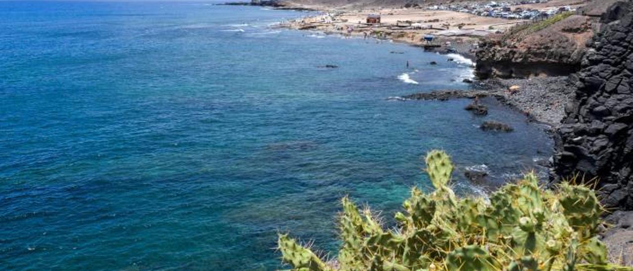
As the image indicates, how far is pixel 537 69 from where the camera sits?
6838cm

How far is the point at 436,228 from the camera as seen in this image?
11406mm

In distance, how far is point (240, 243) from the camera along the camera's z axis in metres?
30.9

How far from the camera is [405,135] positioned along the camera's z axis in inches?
2023

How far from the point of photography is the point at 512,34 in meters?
74.1

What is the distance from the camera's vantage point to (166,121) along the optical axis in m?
57.2

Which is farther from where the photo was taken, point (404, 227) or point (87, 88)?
point (87, 88)

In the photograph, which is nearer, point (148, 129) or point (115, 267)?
point (115, 267)

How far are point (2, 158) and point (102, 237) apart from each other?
67.9 ft

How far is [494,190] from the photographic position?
3741cm

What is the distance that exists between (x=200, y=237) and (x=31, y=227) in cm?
1147

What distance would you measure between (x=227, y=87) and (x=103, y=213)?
4333cm

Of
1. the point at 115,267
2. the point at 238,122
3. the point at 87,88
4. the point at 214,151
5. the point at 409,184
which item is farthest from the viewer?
the point at 87,88

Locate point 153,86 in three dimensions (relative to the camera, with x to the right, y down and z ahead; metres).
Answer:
(-24.65, -7.37, 76.31)

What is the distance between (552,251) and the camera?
883 cm

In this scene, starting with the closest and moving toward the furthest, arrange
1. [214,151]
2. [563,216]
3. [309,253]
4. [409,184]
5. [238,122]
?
[563,216]
[309,253]
[409,184]
[214,151]
[238,122]

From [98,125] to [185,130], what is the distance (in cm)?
1031

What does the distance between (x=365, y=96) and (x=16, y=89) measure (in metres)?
50.3

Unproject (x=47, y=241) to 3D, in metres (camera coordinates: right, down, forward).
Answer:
(-16.71, 6.56, 31.36)

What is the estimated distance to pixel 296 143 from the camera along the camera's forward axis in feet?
163

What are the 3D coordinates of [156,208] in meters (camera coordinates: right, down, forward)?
(-11.28, 5.18, 35.56)

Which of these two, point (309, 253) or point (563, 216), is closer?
point (563, 216)

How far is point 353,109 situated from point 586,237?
170 ft
